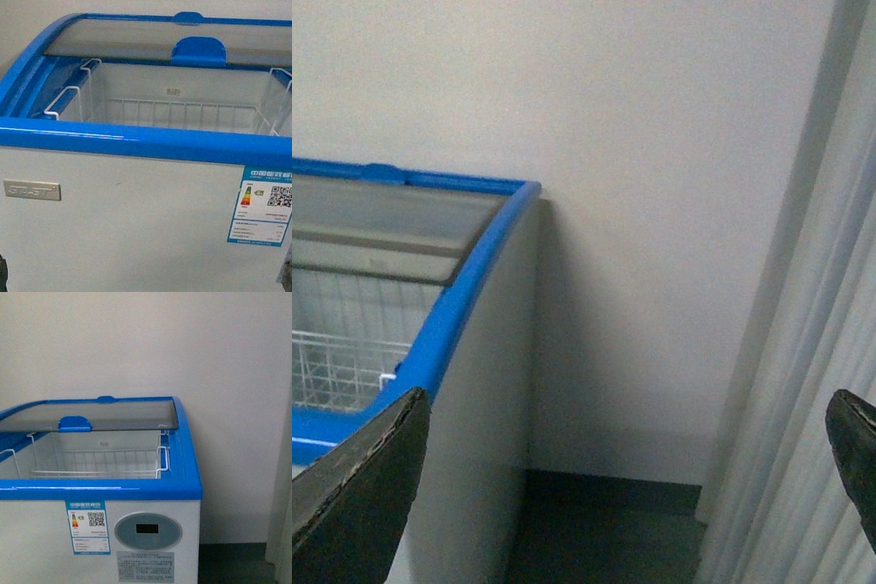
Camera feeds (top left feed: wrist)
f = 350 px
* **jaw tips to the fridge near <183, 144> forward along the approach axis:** 264 millimeters
